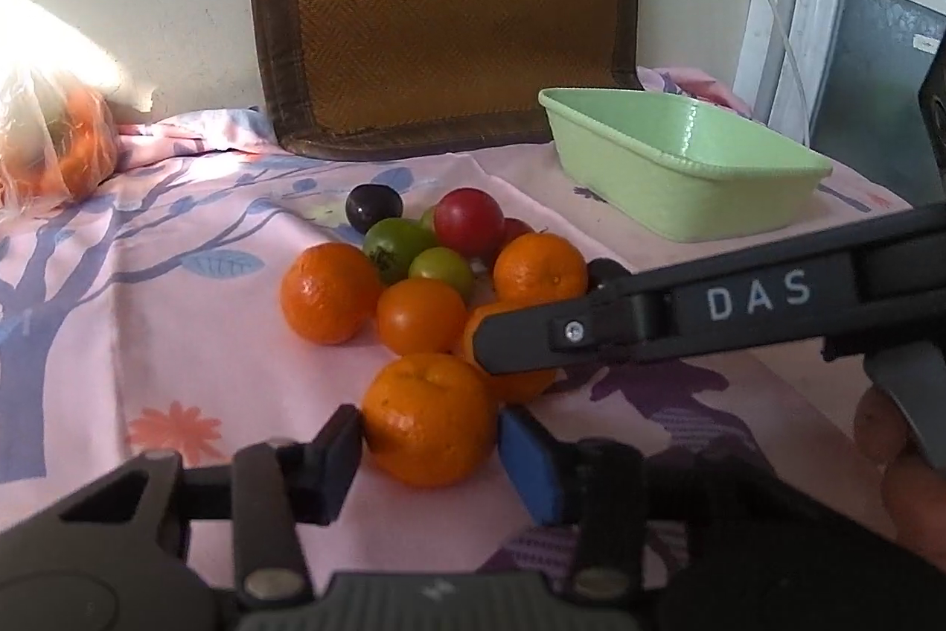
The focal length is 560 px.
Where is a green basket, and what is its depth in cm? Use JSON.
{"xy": [687, 167], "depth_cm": 26.0}
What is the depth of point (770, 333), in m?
0.09
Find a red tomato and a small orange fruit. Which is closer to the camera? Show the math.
Red tomato: at (468, 218), depth ≈ 22.6 cm
Small orange fruit: at (426, 407), depth ≈ 13.9 cm
Compare the depths: 13.9 < 22.6
Closer to the camera: small orange fruit
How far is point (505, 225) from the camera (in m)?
0.25
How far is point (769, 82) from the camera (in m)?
0.64
